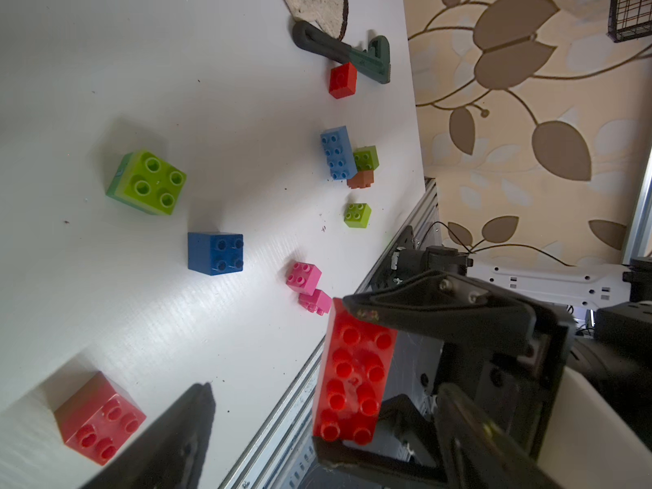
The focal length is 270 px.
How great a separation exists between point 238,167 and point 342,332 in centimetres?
20.4

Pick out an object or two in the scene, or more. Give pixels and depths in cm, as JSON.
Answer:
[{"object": "lime cube", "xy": [146, 181], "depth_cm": 17.7}, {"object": "light blue brick", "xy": [338, 152], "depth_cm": 36.9}, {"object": "held brick", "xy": [354, 376], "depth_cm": 13.9}, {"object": "blue cube", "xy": [214, 253], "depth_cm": 22.4}]

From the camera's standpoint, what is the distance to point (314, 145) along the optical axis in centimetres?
36.3

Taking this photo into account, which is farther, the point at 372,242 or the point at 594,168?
the point at 594,168

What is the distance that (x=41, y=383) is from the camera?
0.577ft

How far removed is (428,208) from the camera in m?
0.73

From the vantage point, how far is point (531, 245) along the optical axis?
2.380 feet

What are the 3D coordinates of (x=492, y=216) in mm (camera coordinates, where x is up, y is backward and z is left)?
(70, -737, -449)

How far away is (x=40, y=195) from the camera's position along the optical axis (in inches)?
6.65

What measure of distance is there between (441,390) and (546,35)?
2.283ft

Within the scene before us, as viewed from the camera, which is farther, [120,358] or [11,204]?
[120,358]

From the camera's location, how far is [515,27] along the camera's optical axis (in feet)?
1.72

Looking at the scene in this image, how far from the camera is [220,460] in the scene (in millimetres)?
286

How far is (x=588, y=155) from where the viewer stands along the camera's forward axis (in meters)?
0.57

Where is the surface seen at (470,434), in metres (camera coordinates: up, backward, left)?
(-0.047, -0.073, -0.039)

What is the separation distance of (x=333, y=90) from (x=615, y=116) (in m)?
0.56

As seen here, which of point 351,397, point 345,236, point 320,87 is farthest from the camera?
point 345,236

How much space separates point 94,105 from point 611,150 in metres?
0.82
